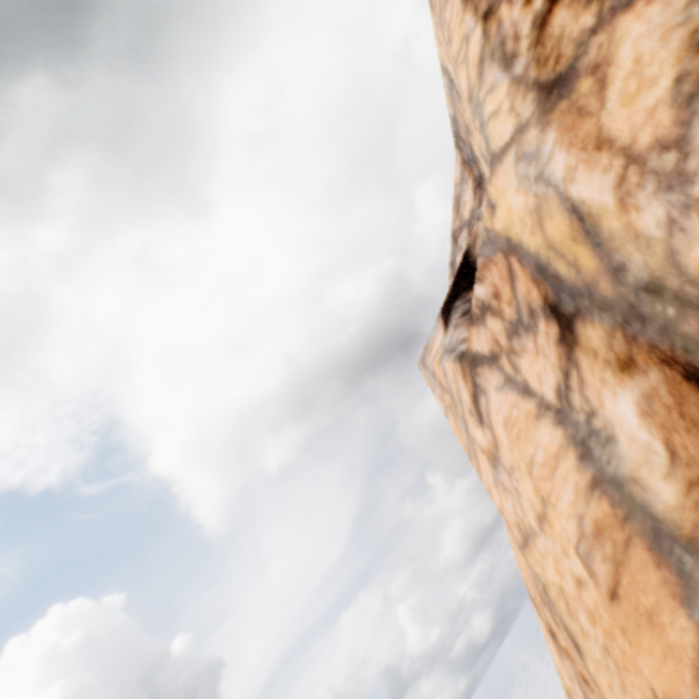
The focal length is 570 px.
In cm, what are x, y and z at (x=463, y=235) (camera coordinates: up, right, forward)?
(169, 175, 800)

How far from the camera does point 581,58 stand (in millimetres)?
2738

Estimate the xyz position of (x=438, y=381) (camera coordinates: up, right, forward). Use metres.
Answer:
(-0.32, 1.10, 6.53)

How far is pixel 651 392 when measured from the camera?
2.88m

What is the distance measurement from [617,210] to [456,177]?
20.4 ft

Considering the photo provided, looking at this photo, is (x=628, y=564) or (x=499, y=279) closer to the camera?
(x=628, y=564)

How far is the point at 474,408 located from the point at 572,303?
2150 millimetres

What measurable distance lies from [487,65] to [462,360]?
2.50m

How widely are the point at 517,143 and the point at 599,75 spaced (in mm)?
704

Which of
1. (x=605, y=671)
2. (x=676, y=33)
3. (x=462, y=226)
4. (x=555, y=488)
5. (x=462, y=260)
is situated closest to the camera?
(x=676, y=33)

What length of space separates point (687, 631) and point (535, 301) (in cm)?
185

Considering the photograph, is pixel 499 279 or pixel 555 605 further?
pixel 555 605

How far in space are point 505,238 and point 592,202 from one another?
98cm

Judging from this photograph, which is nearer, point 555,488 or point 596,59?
point 596,59

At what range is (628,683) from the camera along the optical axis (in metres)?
3.68

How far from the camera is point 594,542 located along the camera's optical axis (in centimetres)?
339

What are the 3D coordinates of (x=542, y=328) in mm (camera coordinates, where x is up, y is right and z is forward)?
(159, 1294, 3642)

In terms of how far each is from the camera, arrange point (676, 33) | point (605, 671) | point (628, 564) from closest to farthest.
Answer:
point (676, 33) → point (628, 564) → point (605, 671)

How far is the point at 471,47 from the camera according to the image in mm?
4029

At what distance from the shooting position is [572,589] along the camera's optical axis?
163 inches

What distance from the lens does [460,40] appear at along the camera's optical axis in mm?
4364

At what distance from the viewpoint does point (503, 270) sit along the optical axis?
3.87 m

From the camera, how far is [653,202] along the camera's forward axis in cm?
234
